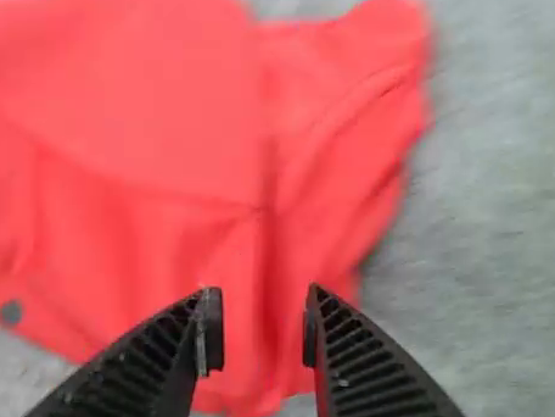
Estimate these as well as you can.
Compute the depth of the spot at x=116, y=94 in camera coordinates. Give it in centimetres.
20.8 centimetres
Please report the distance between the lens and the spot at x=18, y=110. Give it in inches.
7.9 inches
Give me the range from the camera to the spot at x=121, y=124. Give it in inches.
8.1 inches
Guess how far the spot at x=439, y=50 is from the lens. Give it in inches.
8.2 inches
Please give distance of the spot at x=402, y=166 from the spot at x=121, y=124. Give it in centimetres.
10.7 centimetres
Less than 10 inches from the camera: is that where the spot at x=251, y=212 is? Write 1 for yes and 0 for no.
1
